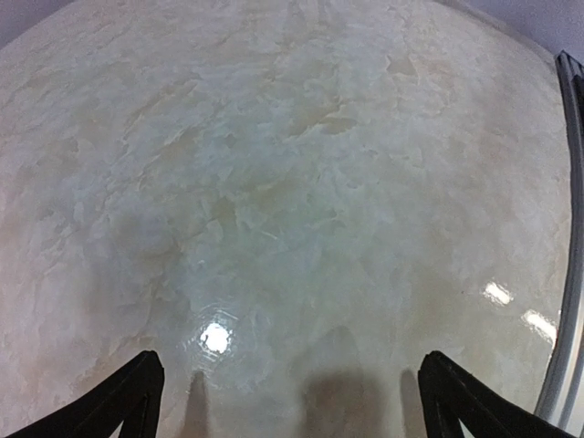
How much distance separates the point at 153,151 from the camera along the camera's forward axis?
7.32 inches

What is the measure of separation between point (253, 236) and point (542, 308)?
7.27 inches

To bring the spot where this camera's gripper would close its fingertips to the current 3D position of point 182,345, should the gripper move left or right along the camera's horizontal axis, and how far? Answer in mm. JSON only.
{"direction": "left", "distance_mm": 51}

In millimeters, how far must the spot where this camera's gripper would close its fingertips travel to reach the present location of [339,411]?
51

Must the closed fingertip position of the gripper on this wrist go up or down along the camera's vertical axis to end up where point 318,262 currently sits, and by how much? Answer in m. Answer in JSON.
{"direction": "up", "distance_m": 0.028}

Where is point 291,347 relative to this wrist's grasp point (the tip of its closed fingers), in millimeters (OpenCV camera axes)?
(0, 9, 42)

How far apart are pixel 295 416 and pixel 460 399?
7.9cm

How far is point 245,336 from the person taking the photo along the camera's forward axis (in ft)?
0.45

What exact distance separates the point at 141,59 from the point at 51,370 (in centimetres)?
25.5

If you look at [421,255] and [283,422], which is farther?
[421,255]

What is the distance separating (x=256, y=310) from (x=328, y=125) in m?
0.13

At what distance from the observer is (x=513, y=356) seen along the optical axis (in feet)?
0.43

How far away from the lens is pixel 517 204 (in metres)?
0.18

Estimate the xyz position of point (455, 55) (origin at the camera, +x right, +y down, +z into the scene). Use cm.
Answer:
(18.1, -17.3, 27.6)

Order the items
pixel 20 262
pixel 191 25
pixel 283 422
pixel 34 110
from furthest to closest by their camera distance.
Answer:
pixel 191 25 → pixel 34 110 → pixel 20 262 → pixel 283 422

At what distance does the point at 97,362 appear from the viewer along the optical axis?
0.12 m

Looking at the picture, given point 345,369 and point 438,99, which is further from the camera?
point 438,99

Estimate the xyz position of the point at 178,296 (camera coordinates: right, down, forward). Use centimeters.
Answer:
(-5.5, 4.0, 14.3)

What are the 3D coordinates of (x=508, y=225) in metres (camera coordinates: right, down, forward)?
(0.146, 0.008, 0.173)

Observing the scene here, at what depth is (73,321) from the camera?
0.13 metres

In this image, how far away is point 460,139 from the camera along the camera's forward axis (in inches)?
8.20

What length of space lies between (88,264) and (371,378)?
0.16 meters

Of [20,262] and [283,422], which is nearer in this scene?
[283,422]

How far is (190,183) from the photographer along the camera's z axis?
17.5cm

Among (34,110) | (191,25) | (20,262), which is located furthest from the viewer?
(191,25)

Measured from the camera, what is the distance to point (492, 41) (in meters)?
0.32

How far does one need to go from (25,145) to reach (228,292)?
0.703ft
